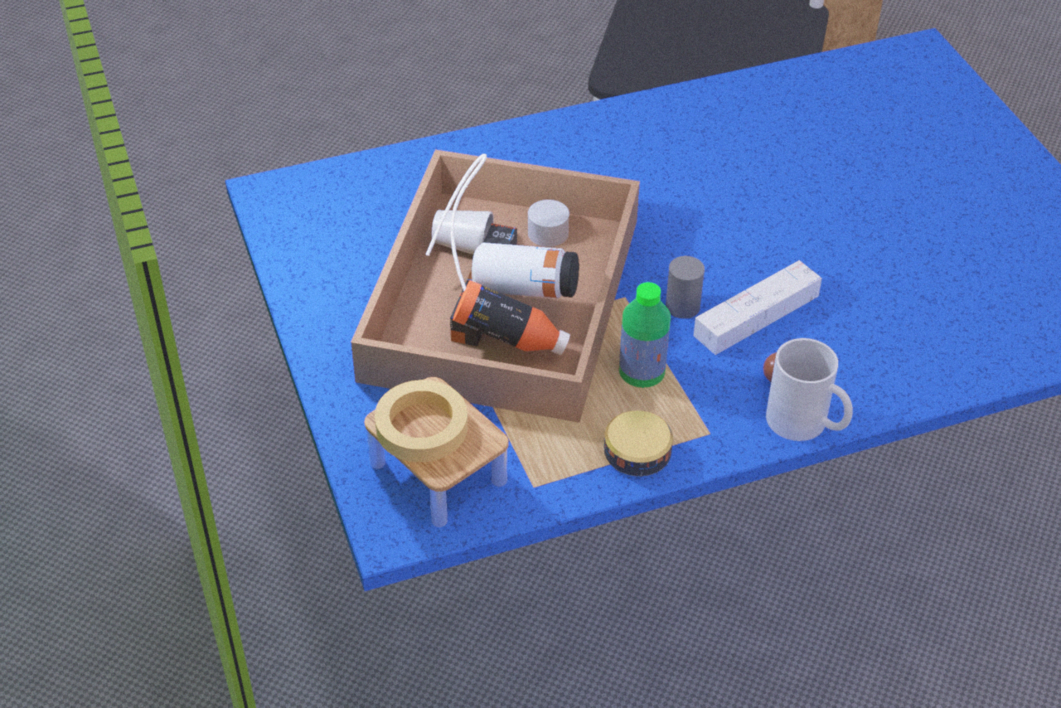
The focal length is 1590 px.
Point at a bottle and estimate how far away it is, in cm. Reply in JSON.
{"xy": [644, 338], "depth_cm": 200.6}
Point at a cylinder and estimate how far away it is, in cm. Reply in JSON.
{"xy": [548, 223], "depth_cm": 223.3}
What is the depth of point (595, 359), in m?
2.083
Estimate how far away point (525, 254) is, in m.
2.072
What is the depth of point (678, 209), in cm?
232.0
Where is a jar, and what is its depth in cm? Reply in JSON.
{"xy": [526, 270], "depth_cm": 206.4}
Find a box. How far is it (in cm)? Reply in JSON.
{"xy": [757, 307], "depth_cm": 212.7}
